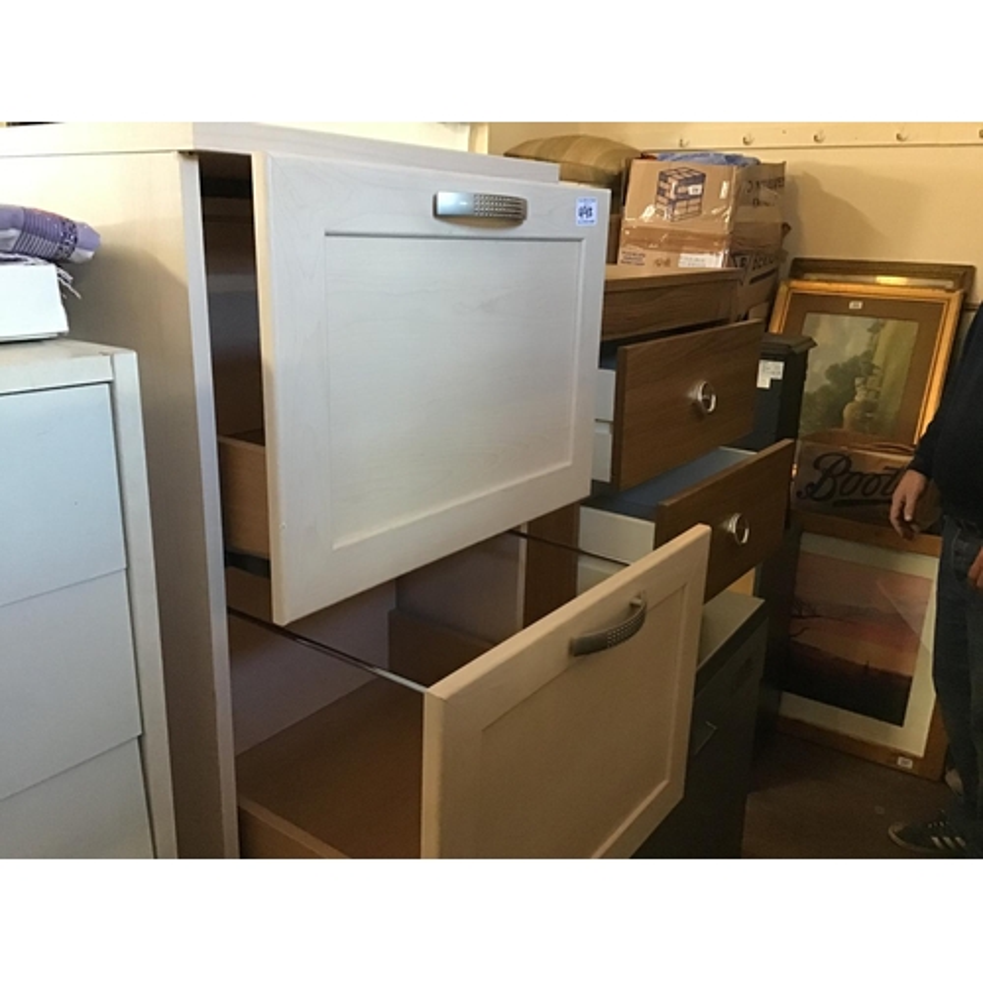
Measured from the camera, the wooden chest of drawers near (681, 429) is 216 cm away.
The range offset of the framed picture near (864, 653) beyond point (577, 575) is 76 cm.
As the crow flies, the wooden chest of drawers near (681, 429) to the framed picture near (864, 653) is 99 cm.
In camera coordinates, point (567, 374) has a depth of 196 cm.
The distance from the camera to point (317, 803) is 207 cm.
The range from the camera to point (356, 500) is 170 cm.
